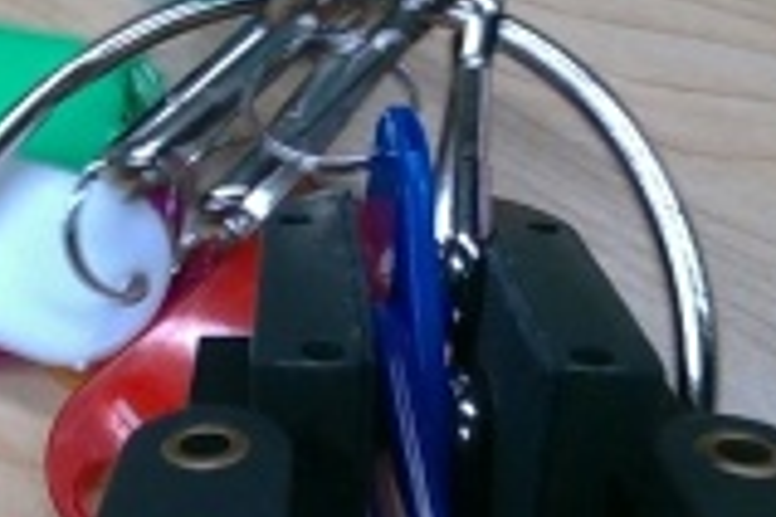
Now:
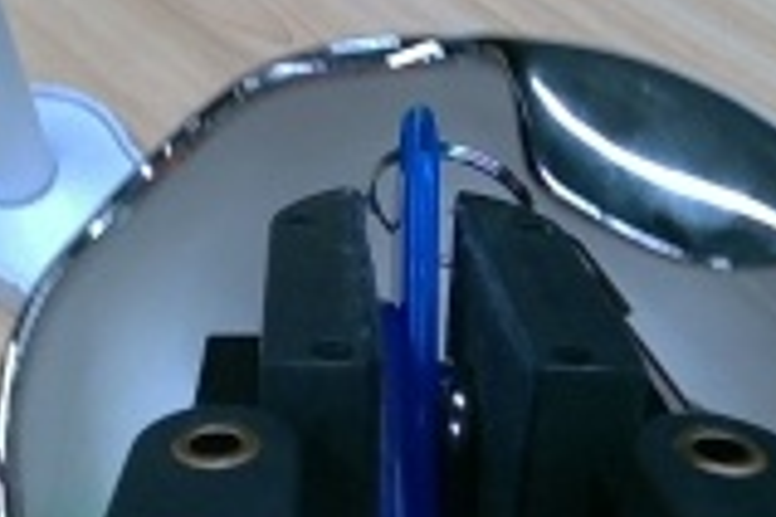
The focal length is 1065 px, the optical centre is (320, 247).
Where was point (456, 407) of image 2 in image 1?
on the gripper
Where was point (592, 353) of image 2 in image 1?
on the gripper
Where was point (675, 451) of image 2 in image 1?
on the gripper
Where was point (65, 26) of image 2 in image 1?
out of view
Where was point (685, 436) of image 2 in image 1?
on the gripper
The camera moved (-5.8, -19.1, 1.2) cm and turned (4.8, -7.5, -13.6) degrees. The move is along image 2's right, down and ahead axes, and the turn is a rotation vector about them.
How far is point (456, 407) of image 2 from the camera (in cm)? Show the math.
Same point in image 1: it moves with the camera, so can't triangulate
Depth by eye ≈ 9.3 cm
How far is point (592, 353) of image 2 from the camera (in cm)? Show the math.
Same point in image 1: it moves with the camera, so can't triangulate
Depth by eye ≈ 7.8 cm
